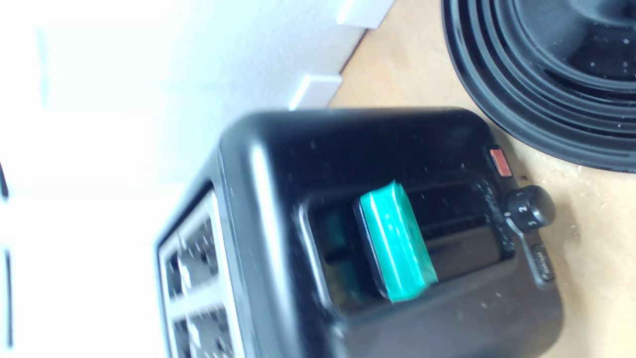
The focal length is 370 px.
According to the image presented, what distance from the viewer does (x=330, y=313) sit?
18.7 centimetres

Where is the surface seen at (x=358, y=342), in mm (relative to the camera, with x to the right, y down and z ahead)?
(26, 78, 189)

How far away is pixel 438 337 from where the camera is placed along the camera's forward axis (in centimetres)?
21.6

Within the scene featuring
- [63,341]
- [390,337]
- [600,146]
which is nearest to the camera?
[390,337]

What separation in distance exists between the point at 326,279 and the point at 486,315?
0.408 feet

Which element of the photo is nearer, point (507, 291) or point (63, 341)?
point (507, 291)

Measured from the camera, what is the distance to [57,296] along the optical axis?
1.405 feet

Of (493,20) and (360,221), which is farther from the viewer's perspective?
(493,20)

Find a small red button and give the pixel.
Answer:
[500,162]

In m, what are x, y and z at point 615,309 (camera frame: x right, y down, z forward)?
(0.247, 0.097, 0.291)

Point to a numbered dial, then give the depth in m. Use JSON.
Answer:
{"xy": [529, 208], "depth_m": 0.279}

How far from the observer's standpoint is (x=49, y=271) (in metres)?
0.438

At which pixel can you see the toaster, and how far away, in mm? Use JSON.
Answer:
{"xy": [308, 164], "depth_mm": 210}

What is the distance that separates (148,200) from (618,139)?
53.4cm

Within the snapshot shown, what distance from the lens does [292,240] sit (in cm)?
19.4

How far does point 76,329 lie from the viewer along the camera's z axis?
0.419 metres

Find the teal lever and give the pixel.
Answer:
[397, 241]

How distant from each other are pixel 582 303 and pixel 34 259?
56.9 cm

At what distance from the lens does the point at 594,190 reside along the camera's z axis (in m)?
0.303

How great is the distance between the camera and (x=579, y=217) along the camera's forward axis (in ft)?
1.027

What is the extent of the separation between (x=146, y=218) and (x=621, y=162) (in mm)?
525
